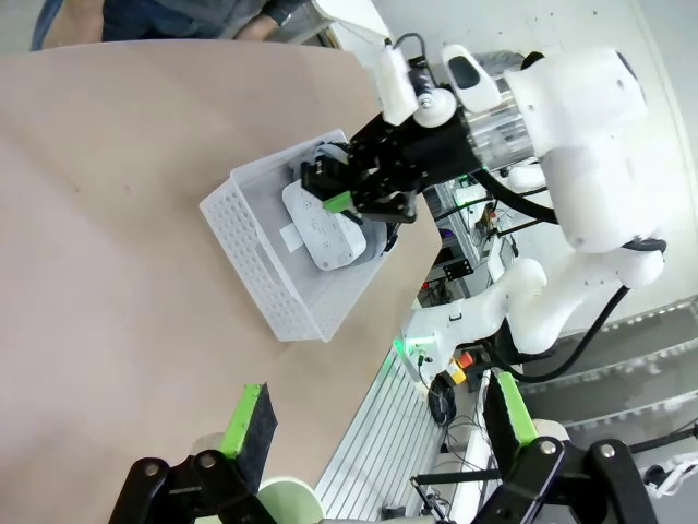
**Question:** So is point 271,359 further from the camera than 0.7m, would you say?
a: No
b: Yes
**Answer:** a: No

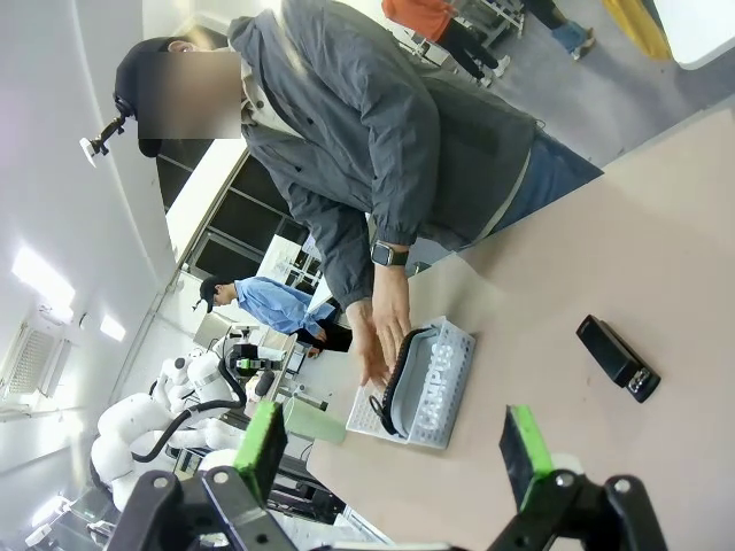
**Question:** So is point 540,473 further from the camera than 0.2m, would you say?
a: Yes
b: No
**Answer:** b: No

